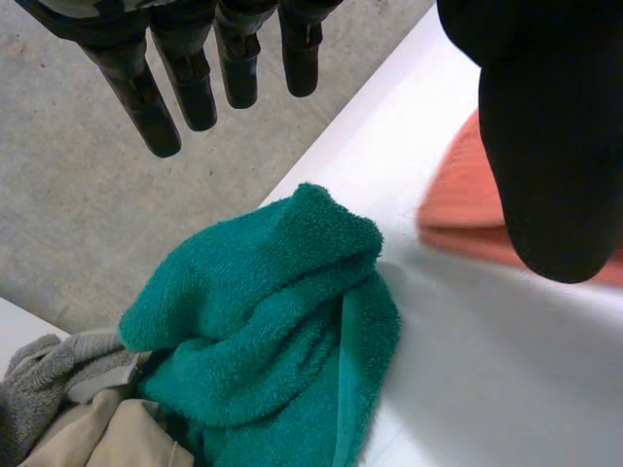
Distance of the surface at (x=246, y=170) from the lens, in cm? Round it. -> Approx. 67 cm
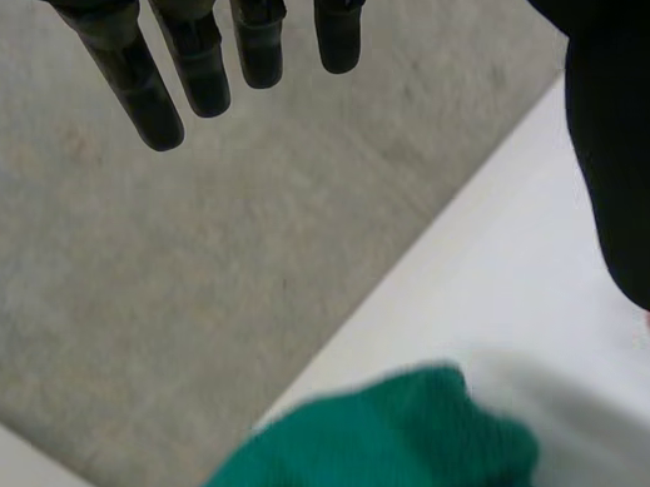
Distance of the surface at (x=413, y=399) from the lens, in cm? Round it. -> Approx. 23 cm
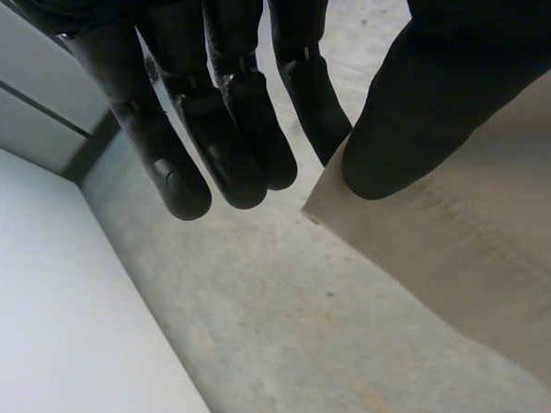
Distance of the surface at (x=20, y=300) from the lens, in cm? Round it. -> Approx. 57 cm
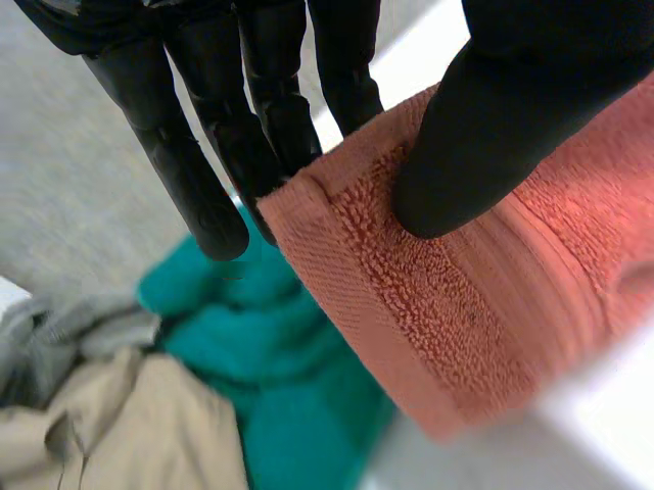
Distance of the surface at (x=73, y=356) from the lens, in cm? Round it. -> Approx. 32 cm
